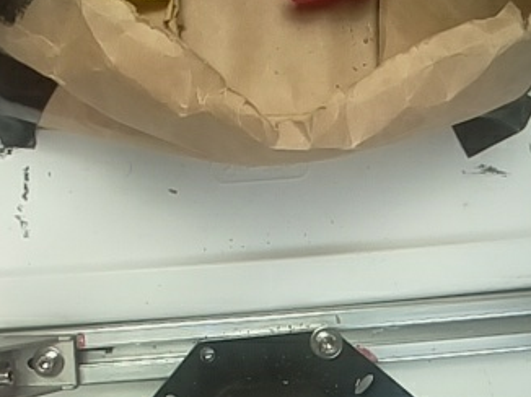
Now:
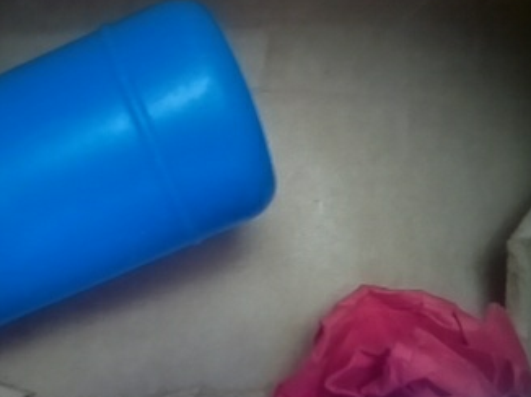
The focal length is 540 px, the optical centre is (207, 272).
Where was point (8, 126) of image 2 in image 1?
out of view
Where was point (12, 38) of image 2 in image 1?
out of view
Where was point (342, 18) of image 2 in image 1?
out of view
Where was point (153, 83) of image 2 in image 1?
out of view
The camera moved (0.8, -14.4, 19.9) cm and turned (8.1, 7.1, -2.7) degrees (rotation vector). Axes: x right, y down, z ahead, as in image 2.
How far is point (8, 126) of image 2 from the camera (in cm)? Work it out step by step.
In image 1: out of view, so can't triangulate
Depth ≈ 7.7 cm
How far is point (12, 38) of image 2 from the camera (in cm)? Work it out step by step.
In image 1: out of view, so can't triangulate
Depth ≈ 10.5 cm
